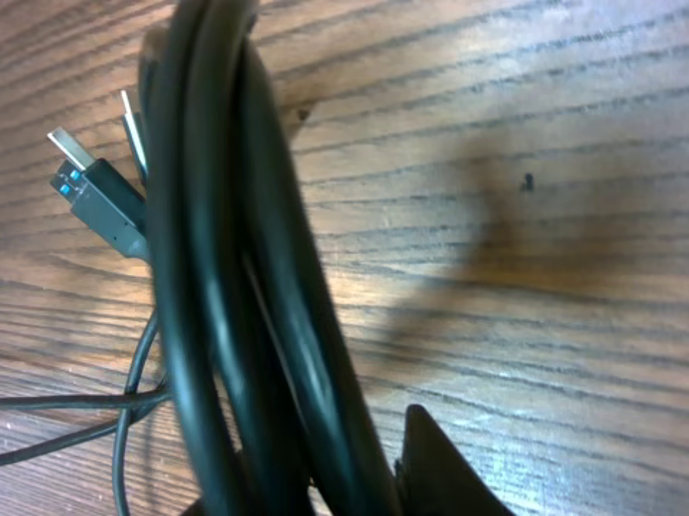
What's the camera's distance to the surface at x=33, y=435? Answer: 220 millimeters
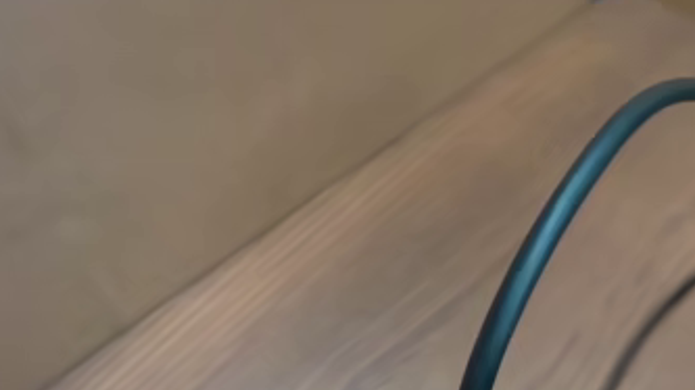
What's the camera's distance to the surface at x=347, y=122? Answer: 613 millimeters
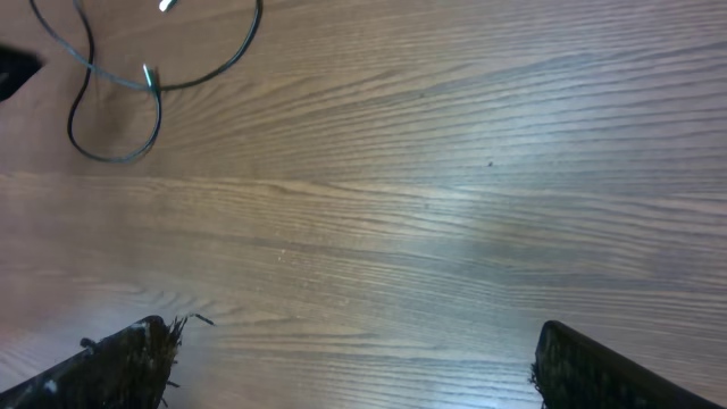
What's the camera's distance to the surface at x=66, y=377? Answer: 62 millimeters
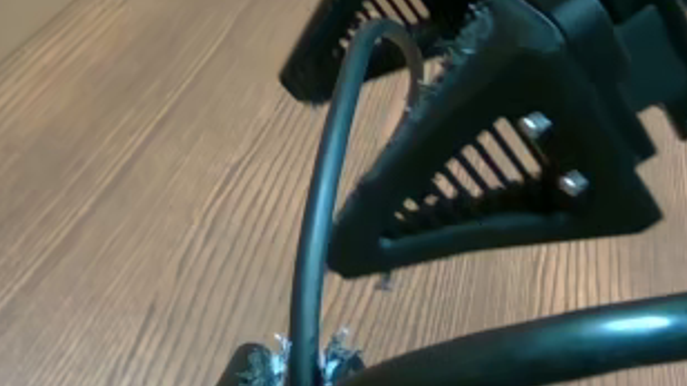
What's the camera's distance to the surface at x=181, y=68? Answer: 745 millimeters
